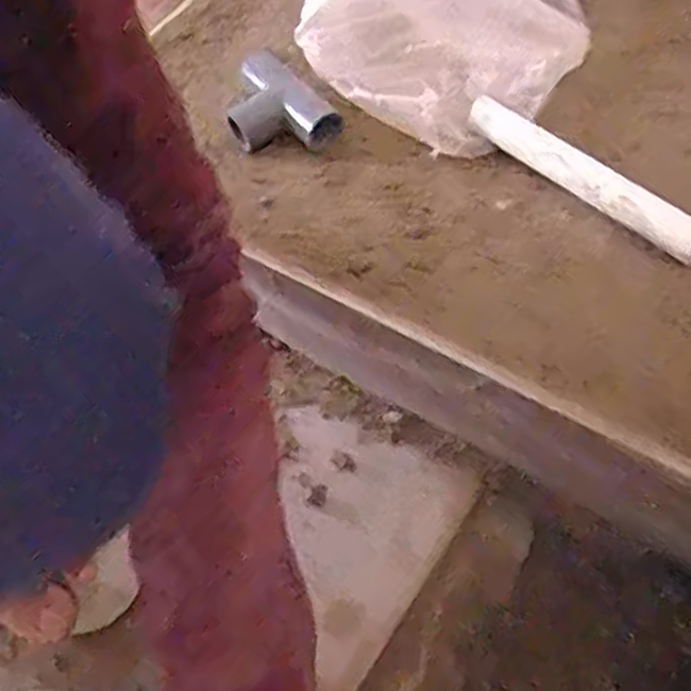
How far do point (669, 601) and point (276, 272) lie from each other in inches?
11.04

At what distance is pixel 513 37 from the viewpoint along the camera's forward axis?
18.76 inches

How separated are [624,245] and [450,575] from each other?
0.699 feet

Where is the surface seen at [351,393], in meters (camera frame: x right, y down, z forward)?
(0.004, 0.031, 0.512)

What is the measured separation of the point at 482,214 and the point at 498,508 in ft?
0.572

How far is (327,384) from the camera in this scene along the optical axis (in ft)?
1.703

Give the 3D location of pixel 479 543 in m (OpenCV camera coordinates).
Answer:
(0.079, 0.116, 0.463)

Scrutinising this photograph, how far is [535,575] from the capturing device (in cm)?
45.0

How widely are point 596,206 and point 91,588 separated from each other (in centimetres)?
36.2

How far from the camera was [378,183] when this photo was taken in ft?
1.584

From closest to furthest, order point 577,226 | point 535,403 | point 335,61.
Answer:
point 535,403 < point 577,226 < point 335,61

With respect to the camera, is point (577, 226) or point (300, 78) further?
point (300, 78)

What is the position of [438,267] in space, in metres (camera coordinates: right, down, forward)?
(0.054, -0.046, 0.459)

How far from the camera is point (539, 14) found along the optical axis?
476 mm

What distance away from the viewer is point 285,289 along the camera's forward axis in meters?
0.467

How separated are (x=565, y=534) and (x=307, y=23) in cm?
35.4

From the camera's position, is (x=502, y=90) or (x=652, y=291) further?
(x=502, y=90)

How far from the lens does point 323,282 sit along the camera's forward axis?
1.482ft

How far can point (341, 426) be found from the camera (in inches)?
19.76

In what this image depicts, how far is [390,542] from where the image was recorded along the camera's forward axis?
0.470 m

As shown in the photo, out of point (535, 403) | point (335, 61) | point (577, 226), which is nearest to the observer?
point (535, 403)

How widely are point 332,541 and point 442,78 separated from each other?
11.54 inches

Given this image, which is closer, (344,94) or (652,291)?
(652,291)
